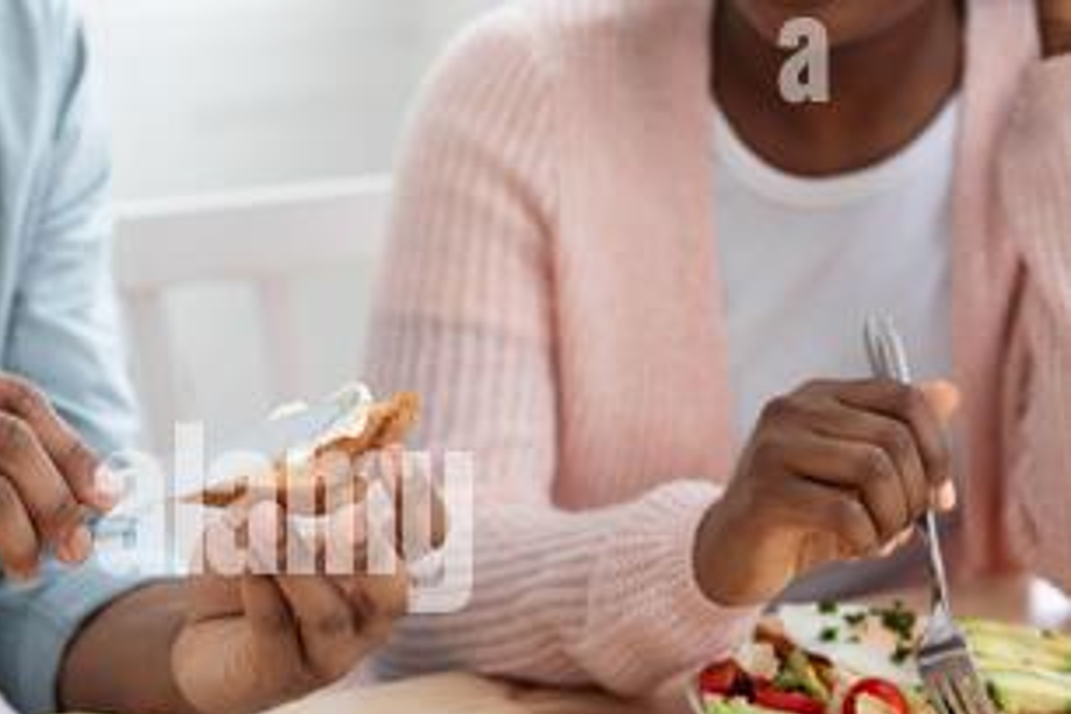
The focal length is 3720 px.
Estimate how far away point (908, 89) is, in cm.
195.9
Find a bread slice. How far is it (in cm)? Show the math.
Position in the image: (313, 470)
Opposite edges: (208, 505), (418, 411)
Span in pixels = √((418 − 208)² + (505 − 411)²) = 230 px
Actual span ≈ 9.5 cm
Depth = focal length × actual span / span in pixels = 3720 × 9.5 / 230 = 153.7 cm
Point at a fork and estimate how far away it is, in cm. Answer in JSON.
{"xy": [939, 628], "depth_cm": 165.8}
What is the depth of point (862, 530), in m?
1.637
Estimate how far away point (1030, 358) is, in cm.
193.7
